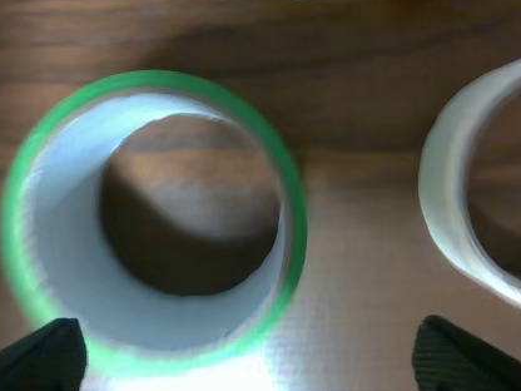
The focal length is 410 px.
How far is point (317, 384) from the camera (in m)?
0.167
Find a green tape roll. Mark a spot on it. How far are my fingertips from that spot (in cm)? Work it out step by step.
Where the fingertips would meet: at (245, 349), depth ≈ 9.5 cm
Green tape roll: at (157, 333), depth ≈ 13.3 cm
Ahead = object depth - fingertip depth = 13.3 - 9.5 = 3.8 cm
Right of the fingertips ≈ -2.9 cm
Down from the fingertips ≈ 0.9 cm
Total distance = √(ahead² + right² + down²) = √(3.8² + (-2.9)² + 0.9²) = 4.9 cm
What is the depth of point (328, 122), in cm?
15.6
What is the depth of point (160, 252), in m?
0.165
